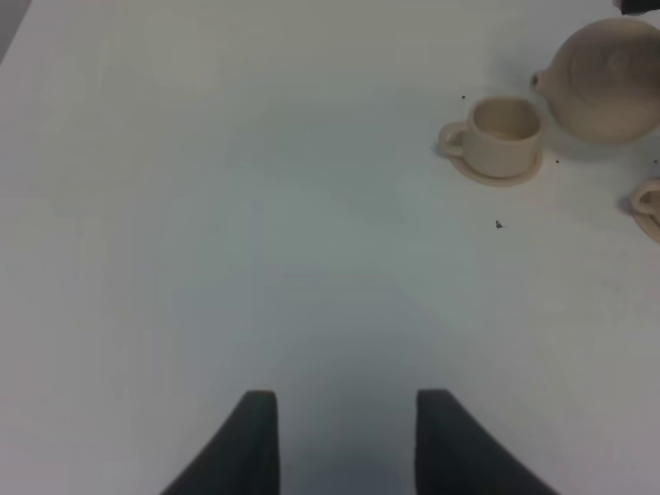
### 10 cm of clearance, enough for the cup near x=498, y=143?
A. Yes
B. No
A

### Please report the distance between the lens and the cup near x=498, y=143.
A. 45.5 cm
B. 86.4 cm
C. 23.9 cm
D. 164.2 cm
A

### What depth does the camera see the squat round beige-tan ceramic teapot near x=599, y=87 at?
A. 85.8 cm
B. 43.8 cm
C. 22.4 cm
B

